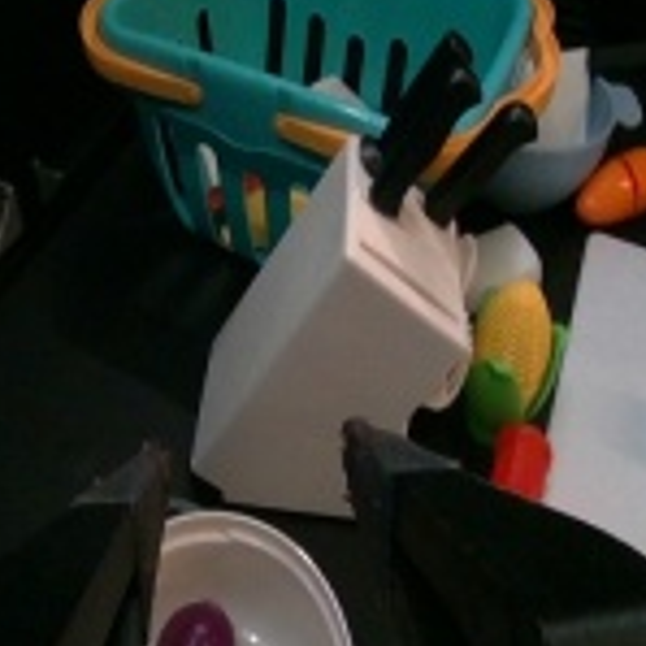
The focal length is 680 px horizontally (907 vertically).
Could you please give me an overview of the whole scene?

A white knife block with black-handled knives stands on a dark surface in front of a teal basket with orange trim. Toy corn, a red item, an orange item and a blue-grey bowl are to the right, along with a flat white board. Dark gripper fingers reach in from the bottom, near a white bowl holding something purple.

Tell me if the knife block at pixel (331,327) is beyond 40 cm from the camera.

nope

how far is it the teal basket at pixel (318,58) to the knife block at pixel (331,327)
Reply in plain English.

The actual distance between the teal basket at pixel (318,58) and the knife block at pixel (331,327) is close to 27.5 cm.

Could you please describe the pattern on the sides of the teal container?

Its sides have a row of tall, narrow slots with rounded ends.

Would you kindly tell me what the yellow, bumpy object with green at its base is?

A toy corn cob

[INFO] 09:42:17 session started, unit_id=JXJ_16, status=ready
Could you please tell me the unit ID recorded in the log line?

JXJ_16

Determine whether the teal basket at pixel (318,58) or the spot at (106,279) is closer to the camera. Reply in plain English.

In this photo, of the teal basket at pixel (318,58) and the spot at (106,279), the one closer to the camera is the spot at (106,279).

